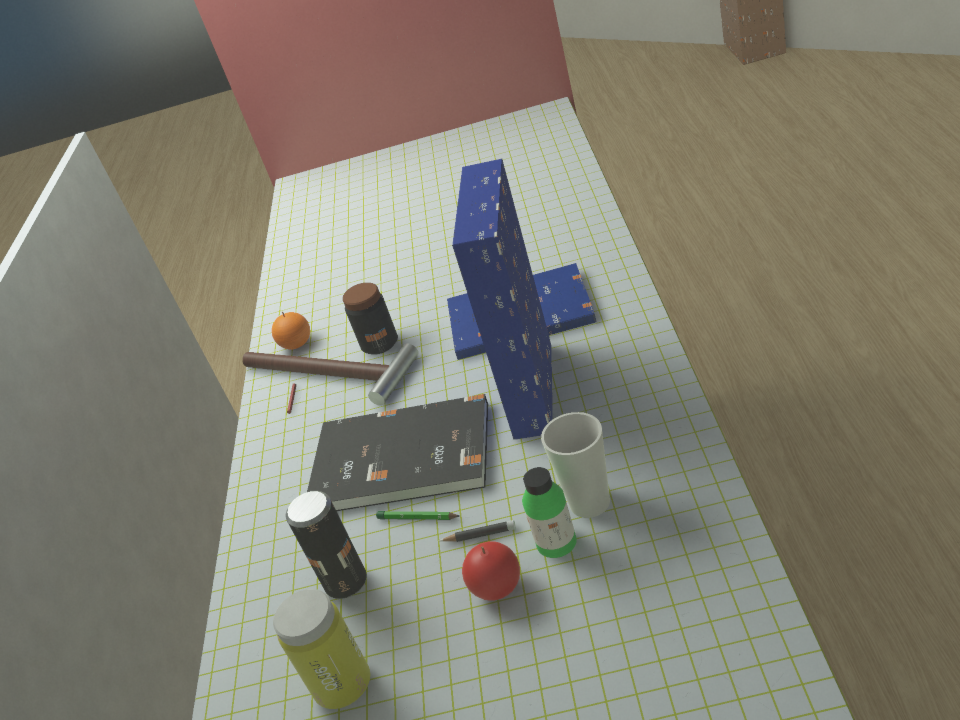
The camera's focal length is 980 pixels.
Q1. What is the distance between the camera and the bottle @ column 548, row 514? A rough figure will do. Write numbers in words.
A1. one hundred seven centimetres

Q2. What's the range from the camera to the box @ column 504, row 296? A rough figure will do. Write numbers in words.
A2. one hundred fifteen centimetres

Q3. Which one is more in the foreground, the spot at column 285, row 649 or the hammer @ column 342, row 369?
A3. the spot at column 285, row 649

